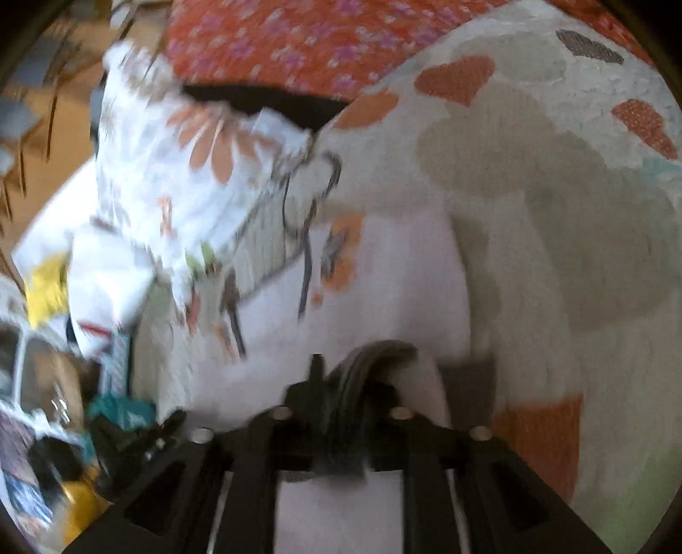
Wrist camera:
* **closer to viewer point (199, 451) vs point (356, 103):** point (199, 451)
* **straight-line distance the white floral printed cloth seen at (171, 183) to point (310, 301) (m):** 0.303
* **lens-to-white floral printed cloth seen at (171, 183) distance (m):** 0.310
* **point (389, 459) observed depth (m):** 0.064
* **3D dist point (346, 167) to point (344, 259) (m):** 0.108
